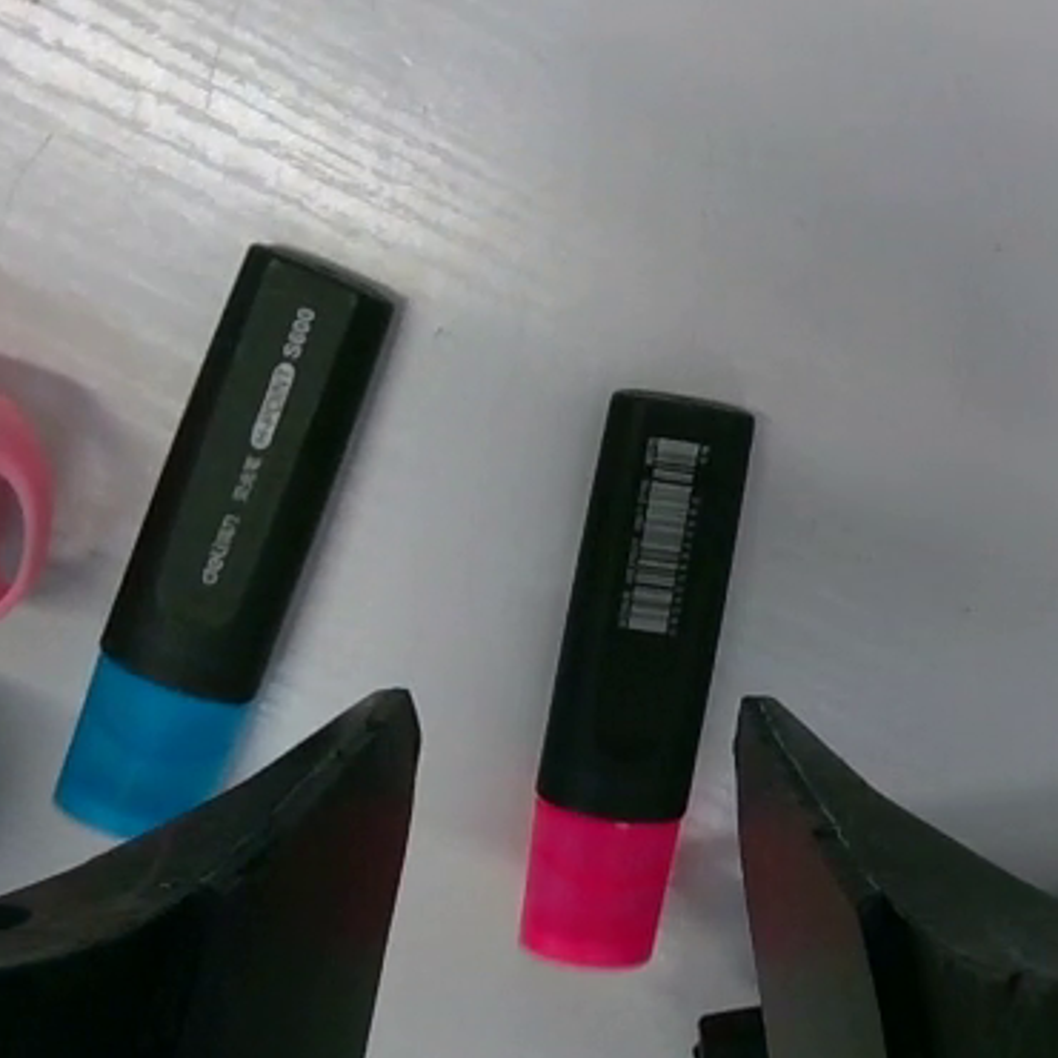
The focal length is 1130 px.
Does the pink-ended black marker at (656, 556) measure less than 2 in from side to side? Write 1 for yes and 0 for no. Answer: 1
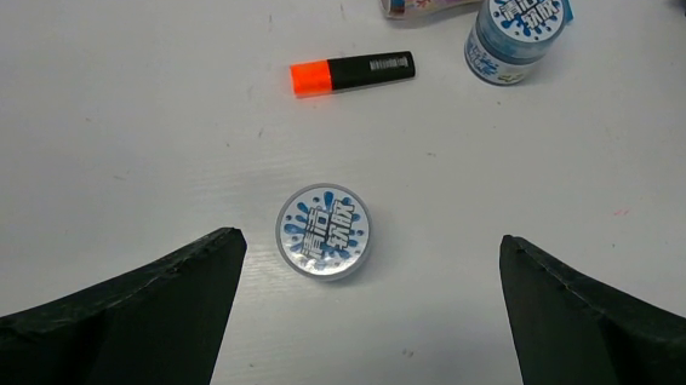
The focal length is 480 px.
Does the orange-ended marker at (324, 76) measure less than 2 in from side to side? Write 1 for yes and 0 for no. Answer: 1
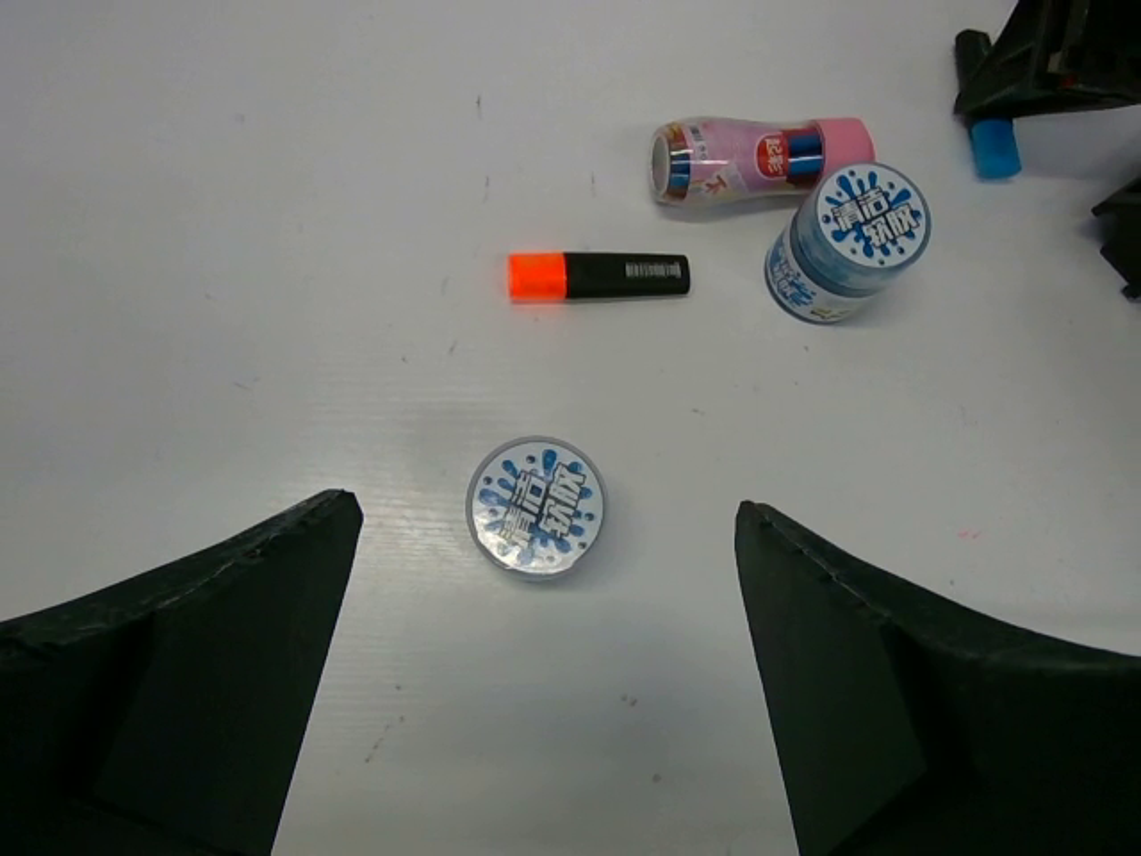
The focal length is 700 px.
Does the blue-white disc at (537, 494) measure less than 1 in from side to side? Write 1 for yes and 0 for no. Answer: 0
